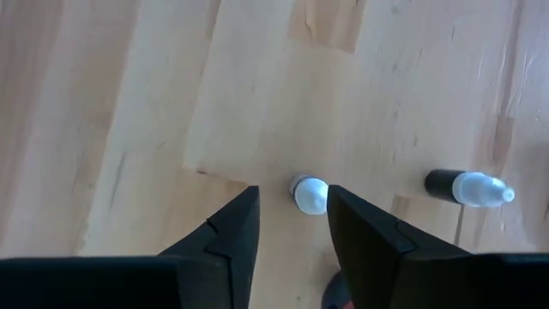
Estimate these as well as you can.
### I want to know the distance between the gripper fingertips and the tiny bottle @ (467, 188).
9.5 centimetres

